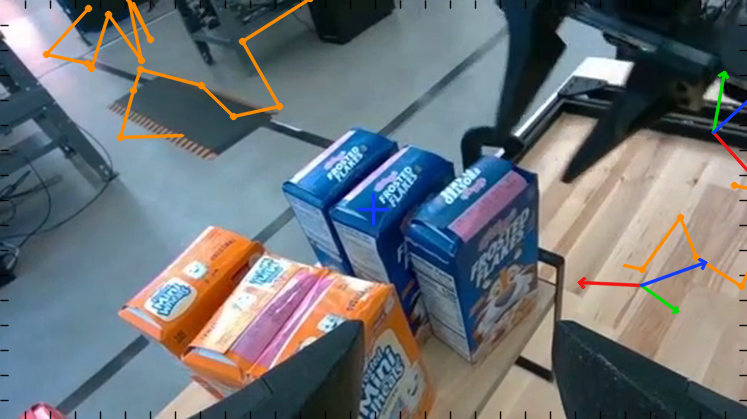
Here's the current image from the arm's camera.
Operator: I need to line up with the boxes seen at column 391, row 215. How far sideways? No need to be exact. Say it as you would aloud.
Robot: Twenty-eight millimetres left
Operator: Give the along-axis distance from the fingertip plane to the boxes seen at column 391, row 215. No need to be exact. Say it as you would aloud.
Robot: One hundred fifty-six millimetres
